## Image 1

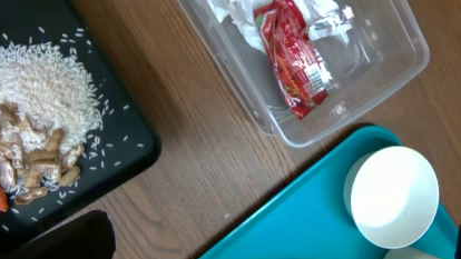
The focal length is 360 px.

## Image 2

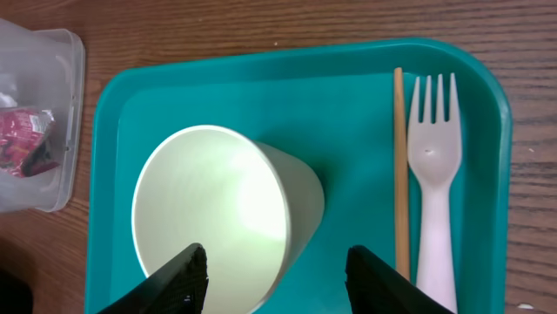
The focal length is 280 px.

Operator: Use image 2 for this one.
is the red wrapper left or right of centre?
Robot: Left
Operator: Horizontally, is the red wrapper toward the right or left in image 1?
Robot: Right
